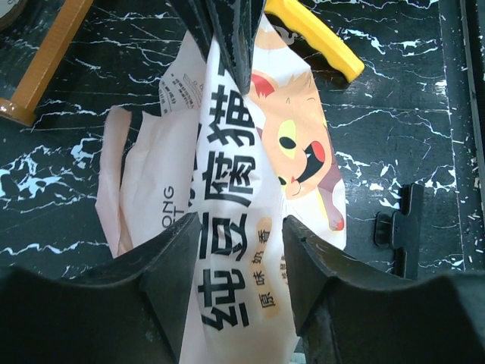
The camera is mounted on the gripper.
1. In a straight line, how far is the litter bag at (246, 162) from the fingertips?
1.2 inches.
